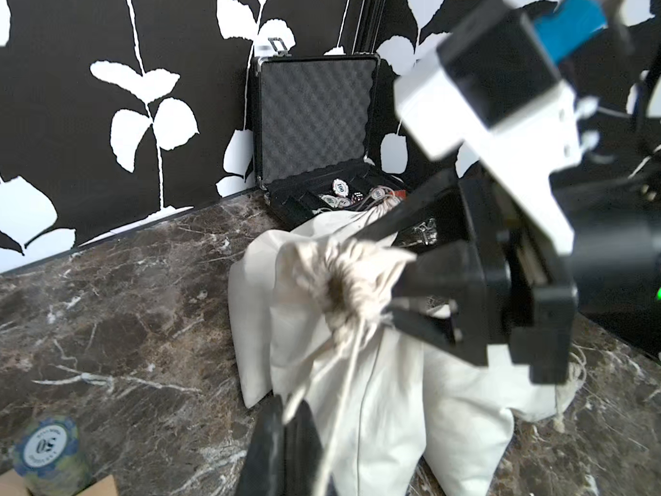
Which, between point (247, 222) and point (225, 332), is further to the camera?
point (247, 222)

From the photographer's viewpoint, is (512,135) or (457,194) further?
(457,194)

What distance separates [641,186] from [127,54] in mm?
511

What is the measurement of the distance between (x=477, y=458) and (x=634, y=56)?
541 millimetres

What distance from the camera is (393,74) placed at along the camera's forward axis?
713 millimetres

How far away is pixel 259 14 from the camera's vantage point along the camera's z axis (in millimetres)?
502

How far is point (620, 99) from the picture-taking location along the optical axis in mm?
523

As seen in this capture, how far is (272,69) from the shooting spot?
50.8 cm

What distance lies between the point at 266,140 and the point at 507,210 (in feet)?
1.535

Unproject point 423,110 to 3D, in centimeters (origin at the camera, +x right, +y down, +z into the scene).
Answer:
(3.3, -4.7, 12.2)

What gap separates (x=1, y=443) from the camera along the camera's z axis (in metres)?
0.261

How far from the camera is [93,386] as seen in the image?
0.316 metres

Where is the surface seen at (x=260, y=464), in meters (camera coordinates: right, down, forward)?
(-0.015, 0.043, 0.070)

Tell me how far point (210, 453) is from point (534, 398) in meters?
0.284

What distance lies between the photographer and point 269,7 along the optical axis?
509 millimetres

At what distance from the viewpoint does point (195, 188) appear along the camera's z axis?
0.584m

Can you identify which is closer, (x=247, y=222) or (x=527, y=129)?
(x=527, y=129)
